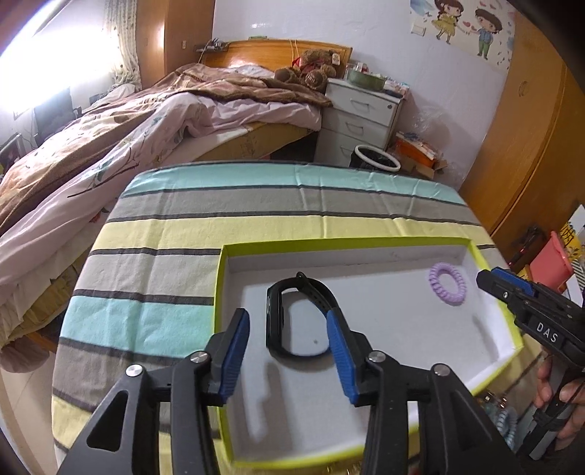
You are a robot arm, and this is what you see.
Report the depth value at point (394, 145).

1.149 meters.

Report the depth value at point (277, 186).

0.271 meters.

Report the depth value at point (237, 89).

0.732 meters.

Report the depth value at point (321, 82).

0.904 meters.

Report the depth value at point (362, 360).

0.077 meters.

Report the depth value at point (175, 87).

1.193 meters.

